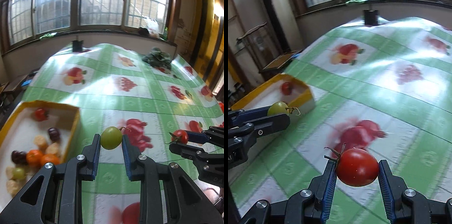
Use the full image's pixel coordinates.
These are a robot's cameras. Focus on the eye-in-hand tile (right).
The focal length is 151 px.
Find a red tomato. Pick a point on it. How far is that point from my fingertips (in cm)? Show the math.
Where the fingertips would meet: at (355, 168), depth ≈ 12.9 cm
Red tomato: at (357, 167), depth ≈ 10.2 cm
Forward = object depth − fingertip depth = 10.2 − 12.9 = -2.7 cm
Right of the fingertips ≈ 0.1 cm
Down from the fingertips ≈ -0.8 cm
Distance = √(forward² + right² + down²) = √((-2.7)² + 0.1² + (-0.8)²) = 2.8 cm
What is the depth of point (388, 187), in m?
0.09
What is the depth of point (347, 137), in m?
0.23
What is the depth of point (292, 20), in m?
1.47
